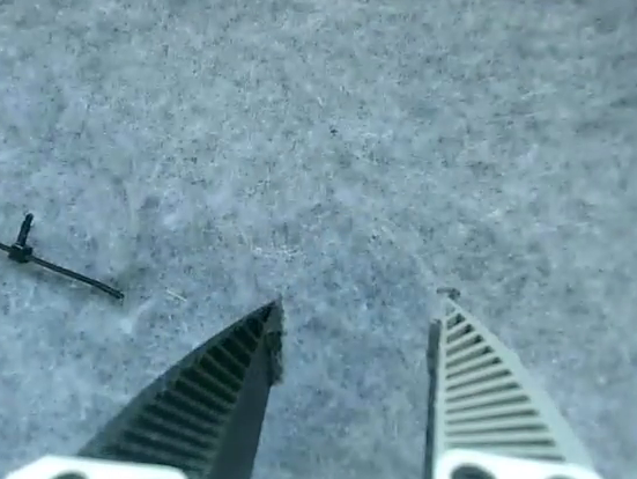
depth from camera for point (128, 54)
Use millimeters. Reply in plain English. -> From the lens, point (128, 54) is about 159mm away.
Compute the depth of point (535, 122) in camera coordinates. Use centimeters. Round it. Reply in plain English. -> Point (535, 122) has a depth from the camera of 14cm.
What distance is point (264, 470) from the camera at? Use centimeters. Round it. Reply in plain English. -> The estimated depth of point (264, 470) from the camera is 13cm.
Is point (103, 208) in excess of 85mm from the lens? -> Yes
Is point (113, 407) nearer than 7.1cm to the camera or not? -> No
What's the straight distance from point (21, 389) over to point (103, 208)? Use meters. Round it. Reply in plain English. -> A string stretched from point (21, 389) to point (103, 208) would measure 0.06m.
